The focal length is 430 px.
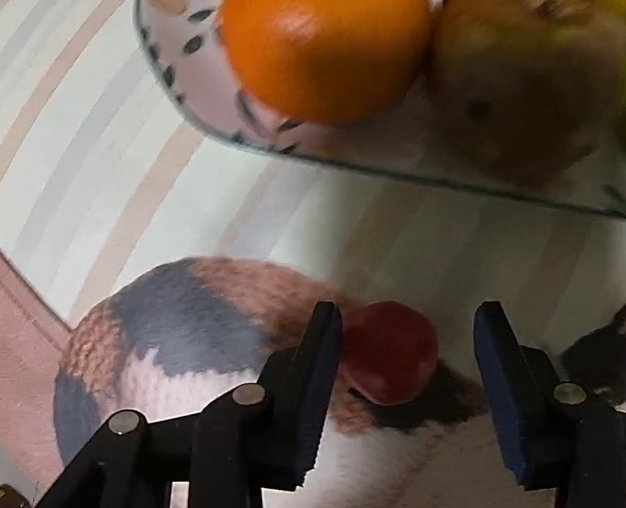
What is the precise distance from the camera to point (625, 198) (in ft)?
0.397

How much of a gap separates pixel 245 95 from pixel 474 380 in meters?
0.129

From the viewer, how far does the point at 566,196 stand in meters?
0.118

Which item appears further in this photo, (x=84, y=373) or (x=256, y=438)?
(x=84, y=373)

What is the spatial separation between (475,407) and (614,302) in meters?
0.071

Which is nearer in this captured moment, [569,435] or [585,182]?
[569,435]

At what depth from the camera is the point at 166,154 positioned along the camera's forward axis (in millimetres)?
154

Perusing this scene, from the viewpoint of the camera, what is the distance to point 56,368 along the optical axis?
0.154 m

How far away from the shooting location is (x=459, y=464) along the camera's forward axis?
14.2cm

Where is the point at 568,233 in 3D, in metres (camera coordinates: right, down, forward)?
(0.097, -0.006, 0.143)

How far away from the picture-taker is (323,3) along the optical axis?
0.094 metres

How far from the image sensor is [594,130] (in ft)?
0.287

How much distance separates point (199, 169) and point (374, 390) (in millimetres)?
98

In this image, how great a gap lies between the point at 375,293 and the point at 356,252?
0.051 feet

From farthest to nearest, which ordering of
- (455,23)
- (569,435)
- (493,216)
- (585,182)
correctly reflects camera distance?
(493,216) → (585,182) → (455,23) → (569,435)

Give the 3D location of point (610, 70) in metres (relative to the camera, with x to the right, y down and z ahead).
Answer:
(0.072, -0.045, 0.080)

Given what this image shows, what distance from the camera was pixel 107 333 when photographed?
15.3 cm

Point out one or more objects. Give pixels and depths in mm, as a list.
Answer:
- cat-print mat (192, 355): 150 mm
- brown pear (527, 76): 83 mm
- floral plate (178, 6): 136 mm
